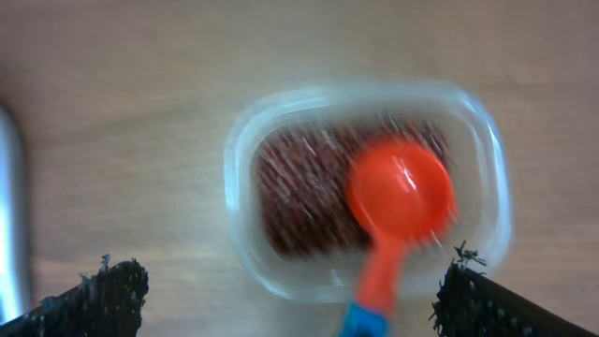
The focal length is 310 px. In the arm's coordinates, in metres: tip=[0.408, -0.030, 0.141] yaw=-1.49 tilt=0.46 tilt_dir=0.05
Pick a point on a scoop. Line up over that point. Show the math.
Scoop: at (398, 188)
Where the gripper would land: (295, 224)
Offset right in the image ≈ 0.062 m
Offset up in the image ≈ 0.026 m
Image right, in the arm's axes = (cos(yaw), sin(yaw)) = (cos(-1.49), sin(-1.49)) = (0.081, -0.997)
Image up, in the arm's axes = (-sin(yaw), cos(yaw)) = (0.997, 0.081)
Move = offset right · image right + offset up · image up = 0.062 · (0.081, -0.997) + 0.026 · (0.997, 0.081) = (0.031, -0.060) m
New position = tip + move = (0.408, -0.030) + (0.031, -0.060) = (0.439, -0.090) m
Length of the move = √(0.031² + (-0.060)²) = 0.068 m
Already lined up (within 0.02 m)? 0.068 ≥ 0.02, so no
